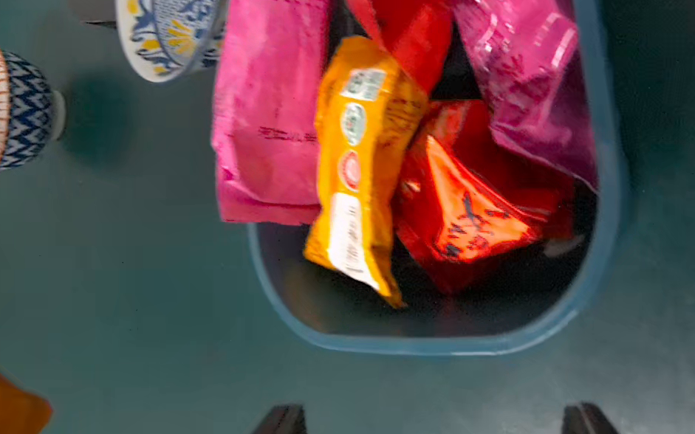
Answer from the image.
Along the viewing direction, how far away is the spot at (x=503, y=370)?
=> about 22.9cm
Are the camera and the spot at (x=497, y=114) separated by more than 10cm? (Y/N)
=> Y
For this image, determine the depth of the spot at (x=627, y=417).
=> about 19.4cm
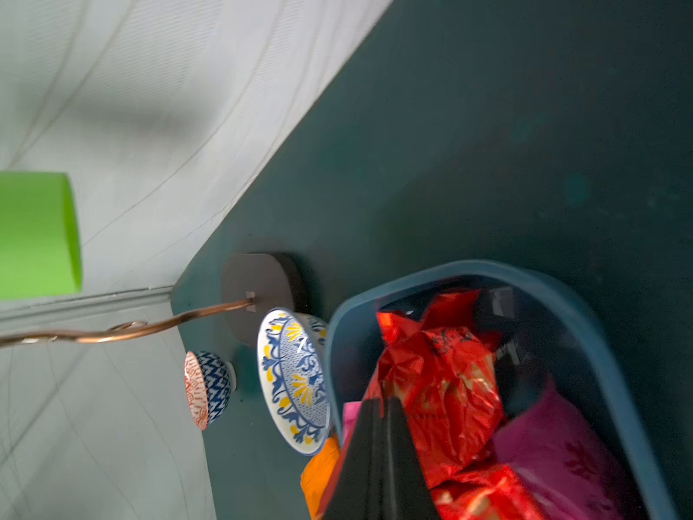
Along the viewing direction, how far away is the spot at (x=64, y=438)?
=> about 59.3cm
Are the camera and the spot at (x=145, y=34) separated by more than 10cm? (Y/N)
=> Y
For this image, determine the depth of the spot at (x=226, y=246).
=> about 48.4cm
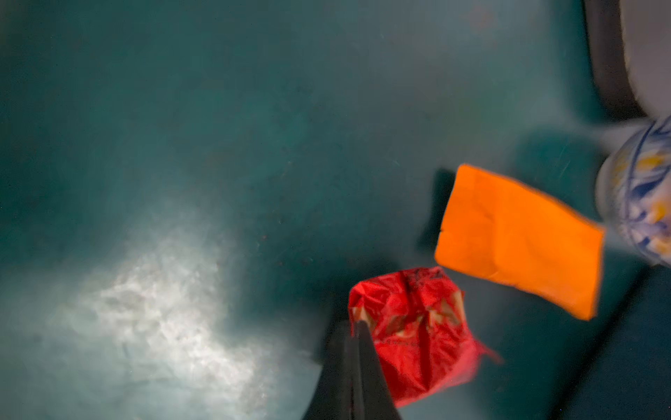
Along the viewing direction, how far away is the spot at (x=406, y=55)?
=> about 14.0cm
Are the camera and the spot at (x=438, y=172) separated by more than 40cm? (Y/N)
=> N
For this image, determine the depth of the spot at (x=470, y=146).
=> about 16.1cm
